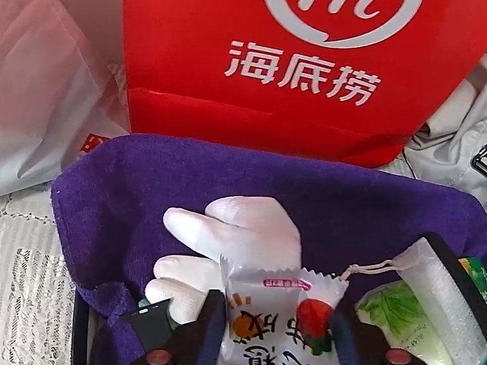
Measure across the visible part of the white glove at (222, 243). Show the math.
True size ≈ 8.0 cm
Edges: (155, 277), (285, 212)
Apparent size = √((285 - 155)² + (277 - 212)²) = 145 px
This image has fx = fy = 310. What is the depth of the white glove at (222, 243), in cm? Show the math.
Distance from the camera = focal length × true size / apparent size = 310 × 8.0 / 145 = 17.1 cm
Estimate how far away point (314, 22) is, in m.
0.141
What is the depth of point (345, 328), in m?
0.094
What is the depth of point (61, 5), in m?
0.119
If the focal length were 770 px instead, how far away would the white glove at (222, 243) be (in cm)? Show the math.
Distance from the camera = focal length × true size / apparent size = 770 × 8.0 / 145 = 42.5 cm
